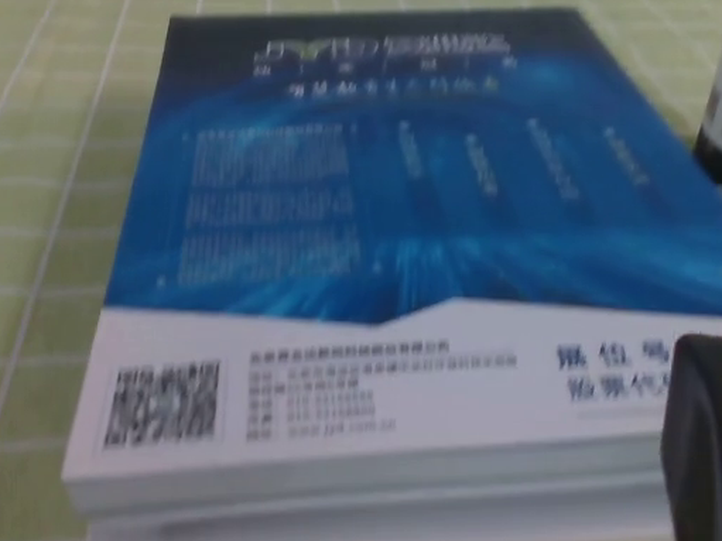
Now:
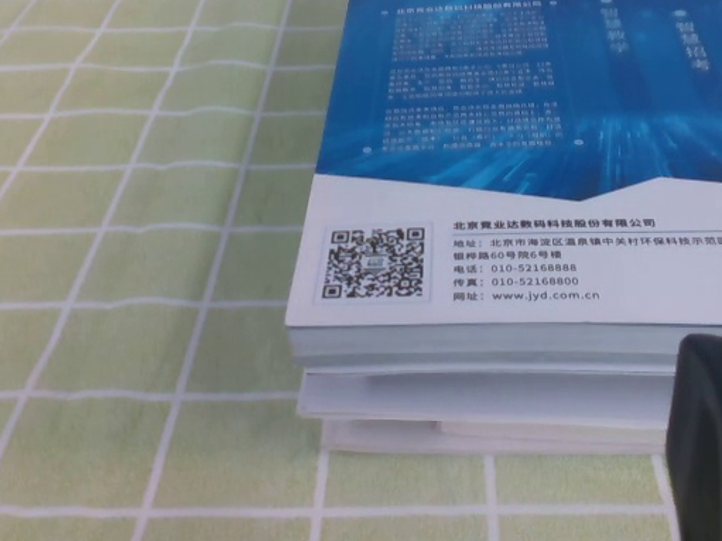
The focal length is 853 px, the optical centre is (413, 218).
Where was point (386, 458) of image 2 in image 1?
out of view
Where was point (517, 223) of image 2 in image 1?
[315, 352]
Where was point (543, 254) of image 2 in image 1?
[340, 384]
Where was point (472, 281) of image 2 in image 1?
[267, 417]
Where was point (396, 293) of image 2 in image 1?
[186, 435]
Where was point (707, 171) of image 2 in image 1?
[496, 292]
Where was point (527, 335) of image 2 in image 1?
[324, 471]
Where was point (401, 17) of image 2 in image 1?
[202, 140]
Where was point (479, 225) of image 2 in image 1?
[276, 356]
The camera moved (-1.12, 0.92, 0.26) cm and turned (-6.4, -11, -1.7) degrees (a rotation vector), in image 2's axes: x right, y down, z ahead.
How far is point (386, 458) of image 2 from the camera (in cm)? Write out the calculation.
Same point in image 1: out of view, so can't triangulate
Depth by eye ≈ 25.6 cm
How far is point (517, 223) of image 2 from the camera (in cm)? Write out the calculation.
Same point in image 1: (315, 352)
Lens distortion: small
Corrected for the turn = (315, 352) rotated by (6.4, 11, 1.7) degrees = (477, 255)
Shift in x = 477 - 517 = -40 px
Pixels from centre = 477 - 413 = 64 px
Depth = (focal length · move right - pixels from centre · move ahead) / shift = (853 · (-1.12) - 64 · 0.26) / (-40) = (-955.36 - 16.64) / (-40) = -972 / (-40) = 24.3 cm
